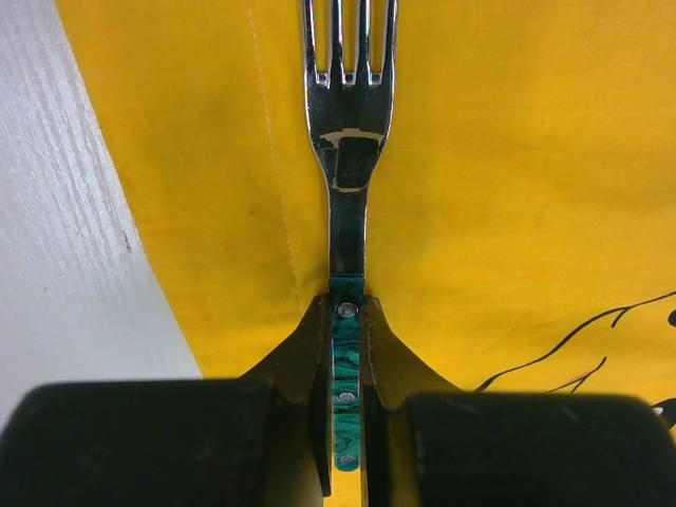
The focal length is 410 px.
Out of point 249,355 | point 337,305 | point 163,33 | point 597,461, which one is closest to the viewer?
point 597,461

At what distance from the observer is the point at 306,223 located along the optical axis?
5.10 inches

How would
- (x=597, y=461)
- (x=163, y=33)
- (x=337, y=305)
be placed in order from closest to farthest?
(x=597, y=461) < (x=163, y=33) < (x=337, y=305)

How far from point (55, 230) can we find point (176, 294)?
40 mm

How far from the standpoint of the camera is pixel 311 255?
13.6cm

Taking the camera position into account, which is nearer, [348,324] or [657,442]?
[657,442]

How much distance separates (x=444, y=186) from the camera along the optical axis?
13.0 centimetres

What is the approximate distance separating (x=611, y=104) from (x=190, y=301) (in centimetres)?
14.8

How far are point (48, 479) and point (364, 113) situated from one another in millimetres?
100

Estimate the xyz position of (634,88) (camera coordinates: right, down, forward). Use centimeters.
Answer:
(8.6, -4.9, 12.1)

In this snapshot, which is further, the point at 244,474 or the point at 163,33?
the point at 163,33

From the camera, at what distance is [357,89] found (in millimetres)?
107

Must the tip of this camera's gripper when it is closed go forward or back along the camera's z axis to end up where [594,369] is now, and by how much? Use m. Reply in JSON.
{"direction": "forward", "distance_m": 0.038}

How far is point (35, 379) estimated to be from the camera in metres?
0.152

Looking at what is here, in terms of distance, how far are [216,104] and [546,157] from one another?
10.0 cm

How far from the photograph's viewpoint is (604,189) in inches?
5.44

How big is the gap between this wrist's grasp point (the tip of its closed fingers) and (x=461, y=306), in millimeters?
45

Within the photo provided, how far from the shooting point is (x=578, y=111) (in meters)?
0.123

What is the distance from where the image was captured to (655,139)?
0.131 m

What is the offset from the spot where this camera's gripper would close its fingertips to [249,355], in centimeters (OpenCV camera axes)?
(-3.7, 2.0, 0.8)

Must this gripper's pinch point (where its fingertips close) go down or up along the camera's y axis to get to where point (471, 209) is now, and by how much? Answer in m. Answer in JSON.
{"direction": "up", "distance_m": 0.034}

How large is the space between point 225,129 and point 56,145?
0.046 m

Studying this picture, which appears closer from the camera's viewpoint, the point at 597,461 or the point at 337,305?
the point at 597,461

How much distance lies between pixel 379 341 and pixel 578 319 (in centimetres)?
11.2

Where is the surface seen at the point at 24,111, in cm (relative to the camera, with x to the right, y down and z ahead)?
(-8.2, -3.7, 10.5)

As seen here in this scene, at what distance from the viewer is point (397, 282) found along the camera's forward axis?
14.7cm

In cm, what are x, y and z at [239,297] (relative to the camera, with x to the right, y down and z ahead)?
(-3.6, 1.5, 14.3)
